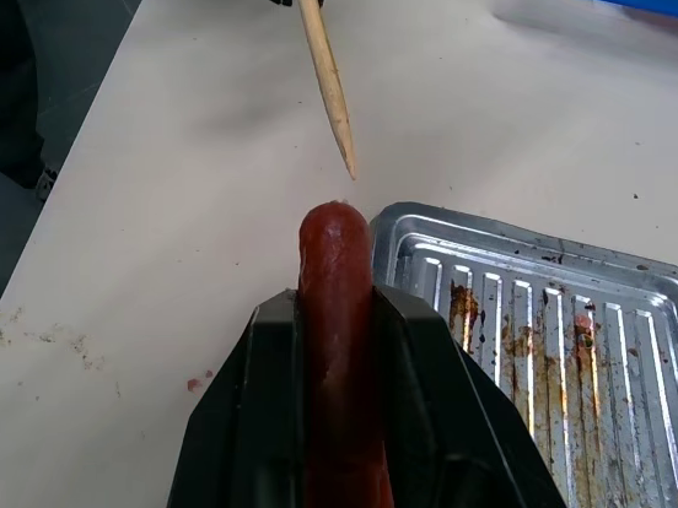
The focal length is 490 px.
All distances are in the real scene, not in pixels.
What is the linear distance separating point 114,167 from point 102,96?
0.149 ft

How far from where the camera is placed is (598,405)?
17.6cm

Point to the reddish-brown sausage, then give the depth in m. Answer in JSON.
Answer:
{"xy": [337, 288], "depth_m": 0.088}

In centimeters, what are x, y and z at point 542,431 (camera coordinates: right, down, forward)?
(6.9, 6.1, 16.7)

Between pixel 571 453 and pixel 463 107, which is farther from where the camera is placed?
pixel 463 107

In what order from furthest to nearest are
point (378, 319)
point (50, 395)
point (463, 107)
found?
1. point (463, 107)
2. point (50, 395)
3. point (378, 319)

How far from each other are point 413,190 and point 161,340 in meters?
0.122

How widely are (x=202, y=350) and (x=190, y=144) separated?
0.096 meters

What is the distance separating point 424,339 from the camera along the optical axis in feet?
0.238

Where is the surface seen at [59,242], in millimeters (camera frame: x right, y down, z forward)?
(-105, -4, 176)

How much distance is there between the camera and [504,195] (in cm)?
22.4

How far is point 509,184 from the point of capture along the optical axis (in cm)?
22.8

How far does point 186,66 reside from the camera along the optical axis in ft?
0.778

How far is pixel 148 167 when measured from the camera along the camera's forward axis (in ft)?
0.660

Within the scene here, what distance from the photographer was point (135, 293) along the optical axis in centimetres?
17.1

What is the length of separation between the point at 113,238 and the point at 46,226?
0.026 metres

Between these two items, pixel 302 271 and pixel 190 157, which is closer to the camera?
pixel 302 271

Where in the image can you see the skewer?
[327, 75]

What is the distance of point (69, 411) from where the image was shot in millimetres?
146
